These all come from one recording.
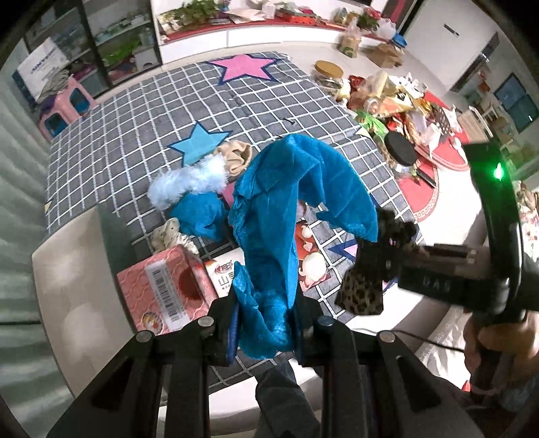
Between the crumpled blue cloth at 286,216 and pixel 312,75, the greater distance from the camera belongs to pixel 312,75.
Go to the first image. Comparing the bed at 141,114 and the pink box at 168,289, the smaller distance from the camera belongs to the pink box.
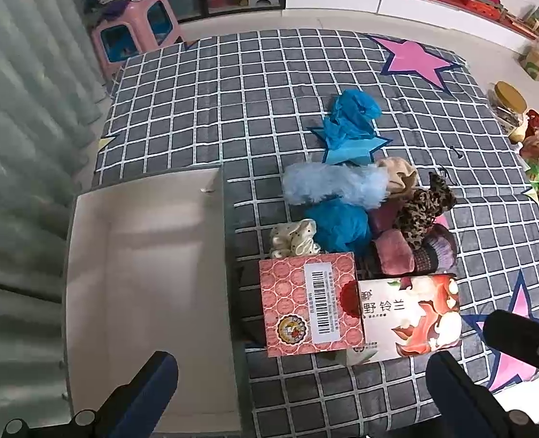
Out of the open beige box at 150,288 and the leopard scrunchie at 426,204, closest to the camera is the leopard scrunchie.
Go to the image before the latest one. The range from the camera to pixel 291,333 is 8.0 cm.
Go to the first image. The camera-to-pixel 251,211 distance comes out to 9.7 cm.
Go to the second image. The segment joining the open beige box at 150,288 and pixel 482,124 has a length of 66.3 cm.
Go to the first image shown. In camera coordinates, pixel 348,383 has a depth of 4.5 cm.
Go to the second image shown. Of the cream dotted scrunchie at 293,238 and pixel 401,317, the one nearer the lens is pixel 401,317.
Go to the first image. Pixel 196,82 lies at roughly 42.1 cm from the camera.
